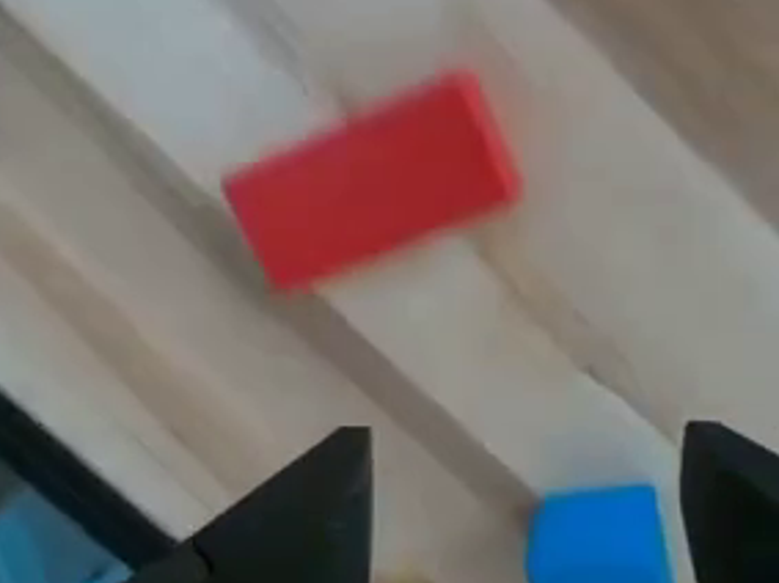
> If the image is turned a quarter turn clockwise, does the smooth blue cube near 595,548 end up higher or lower than the red block near 408,171?
Lower
> To push the smooth blue cube near 595,548 off the nearer of the photo's left and right edges, which side of it do I poke, left or right?
Left
> Which has less clearance from the photo's bottom edge, the smooth blue cube near 595,548 or the red block near 408,171?
The smooth blue cube
> In OpenGL-style texture coordinates with v = 0 at the bottom of the image, which has the smaller v, the smooth blue cube near 595,548 or the red block near 408,171?
The smooth blue cube
